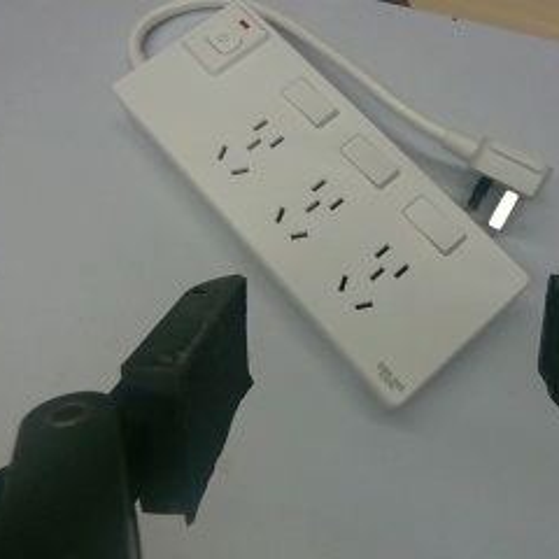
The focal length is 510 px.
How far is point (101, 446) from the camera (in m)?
0.06
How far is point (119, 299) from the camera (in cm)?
24.8
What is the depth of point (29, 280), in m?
0.25
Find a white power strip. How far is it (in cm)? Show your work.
Pixel: (394, 273)
Endpoints: (252, 250), (377, 131)
Apparent size = sqrt((377 - 252)^2 + (250 - 131)^2) = 173 px
True size ≈ 8.4 cm
Distance from the camera = focal length * true size / apparent size = 510 * 8.4 / 173 = 24.8 cm
